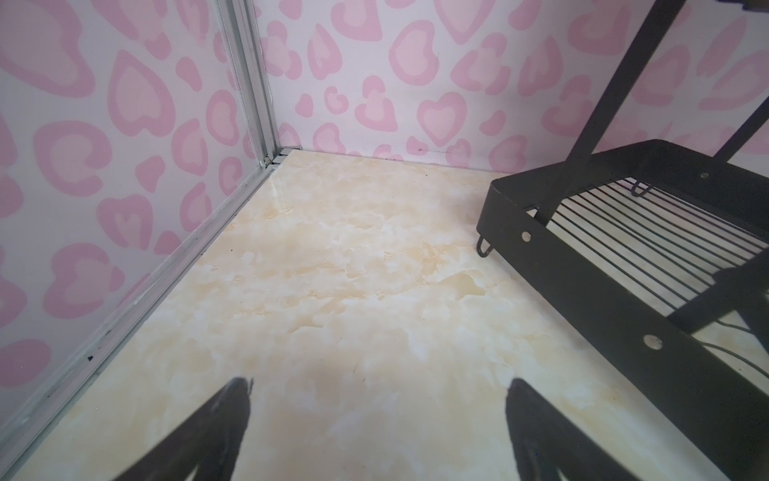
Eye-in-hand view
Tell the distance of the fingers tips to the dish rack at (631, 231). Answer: 35.9 centimetres
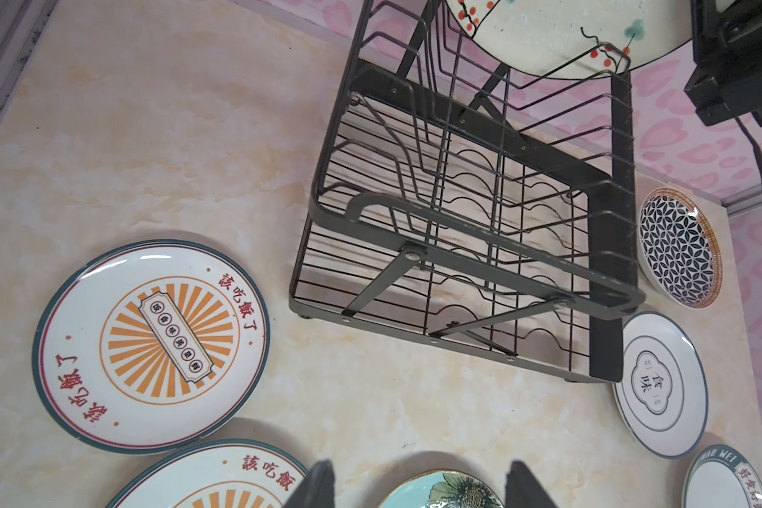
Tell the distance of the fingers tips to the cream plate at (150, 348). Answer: 33.9 centimetres
